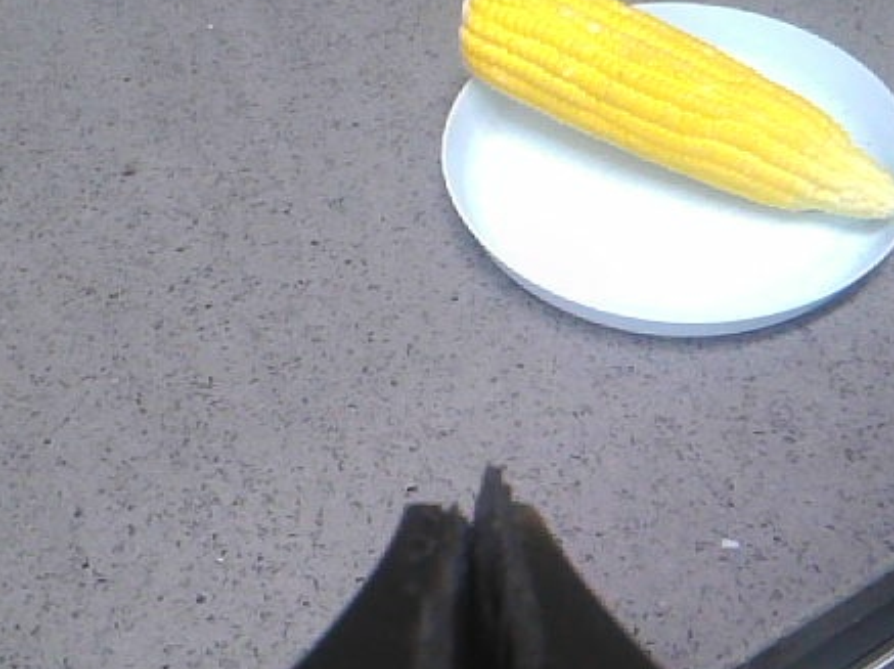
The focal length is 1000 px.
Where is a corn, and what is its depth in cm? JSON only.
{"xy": [604, 66], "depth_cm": 37.5}
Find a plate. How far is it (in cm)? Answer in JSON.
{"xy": [627, 244], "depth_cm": 37.8}
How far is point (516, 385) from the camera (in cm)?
34.4
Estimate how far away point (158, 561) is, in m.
0.31
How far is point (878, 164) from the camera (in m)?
0.37
